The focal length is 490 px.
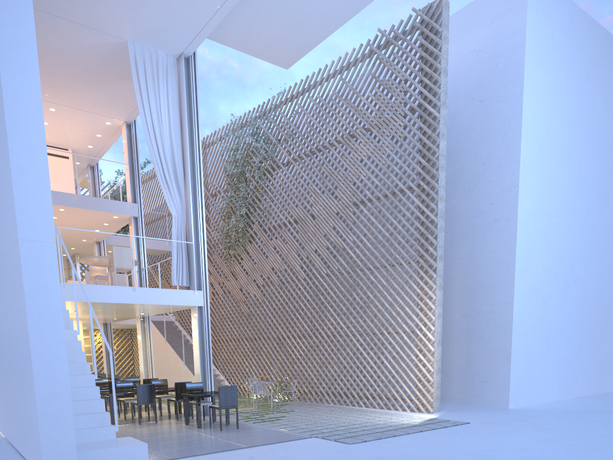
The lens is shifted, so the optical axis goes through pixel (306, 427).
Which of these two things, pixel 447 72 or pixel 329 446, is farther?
pixel 447 72

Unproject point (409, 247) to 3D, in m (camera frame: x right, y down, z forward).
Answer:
(1.13, -1.99, 5.43)

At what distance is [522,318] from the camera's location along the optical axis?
5.78 metres

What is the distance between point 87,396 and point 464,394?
4481mm

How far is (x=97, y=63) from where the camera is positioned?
16.9 ft

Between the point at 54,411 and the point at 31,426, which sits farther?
the point at 31,426

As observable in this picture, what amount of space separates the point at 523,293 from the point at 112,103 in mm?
5450

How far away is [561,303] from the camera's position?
20.6 ft

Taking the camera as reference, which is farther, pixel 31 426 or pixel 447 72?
pixel 447 72

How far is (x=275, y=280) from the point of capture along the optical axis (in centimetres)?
709

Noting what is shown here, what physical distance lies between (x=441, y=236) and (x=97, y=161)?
5803 mm

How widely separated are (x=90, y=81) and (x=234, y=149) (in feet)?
7.91

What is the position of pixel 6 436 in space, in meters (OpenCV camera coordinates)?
(-2.67, 0.07, 4.38)

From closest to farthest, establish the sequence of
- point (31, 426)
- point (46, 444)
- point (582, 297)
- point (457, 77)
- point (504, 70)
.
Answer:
point (46, 444) → point (31, 426) → point (504, 70) → point (457, 77) → point (582, 297)

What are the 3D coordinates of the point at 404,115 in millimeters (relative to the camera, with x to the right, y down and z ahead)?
(1051, -3359, 5291)

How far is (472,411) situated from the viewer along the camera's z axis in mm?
5624

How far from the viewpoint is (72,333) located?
4.18 m

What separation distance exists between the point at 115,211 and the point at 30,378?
14.7 feet

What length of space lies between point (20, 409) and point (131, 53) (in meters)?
3.79

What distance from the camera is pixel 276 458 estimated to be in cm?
344

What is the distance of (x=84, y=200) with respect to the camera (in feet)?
20.6

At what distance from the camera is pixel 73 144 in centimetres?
714

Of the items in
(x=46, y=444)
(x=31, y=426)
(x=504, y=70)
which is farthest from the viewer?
(x=504, y=70)
